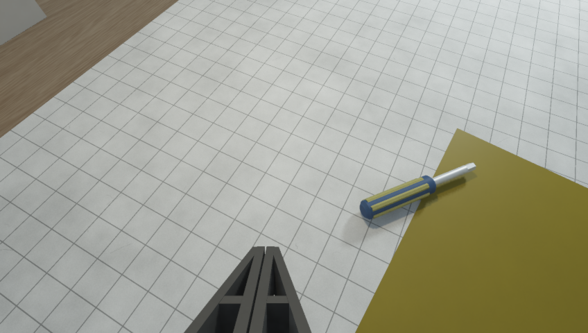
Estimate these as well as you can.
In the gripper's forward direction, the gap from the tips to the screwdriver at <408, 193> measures 157 mm.
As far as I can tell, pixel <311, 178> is 287 mm from the camera.
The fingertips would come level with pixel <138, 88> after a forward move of 268 mm.
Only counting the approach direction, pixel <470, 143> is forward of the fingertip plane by 219 mm.
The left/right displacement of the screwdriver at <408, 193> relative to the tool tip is 109 mm to the right.
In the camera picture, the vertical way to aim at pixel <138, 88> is up.
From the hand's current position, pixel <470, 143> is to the right.
